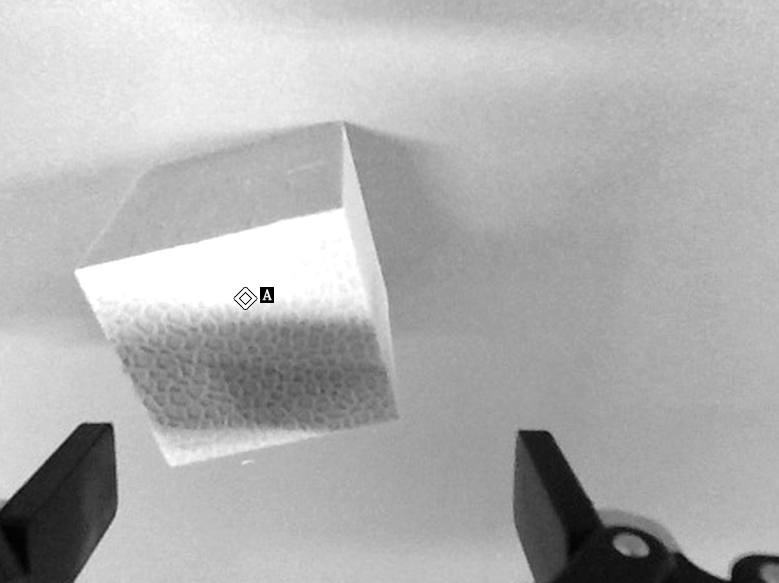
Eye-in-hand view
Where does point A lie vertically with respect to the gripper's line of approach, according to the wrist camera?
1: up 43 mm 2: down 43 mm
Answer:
1: up 43 mm
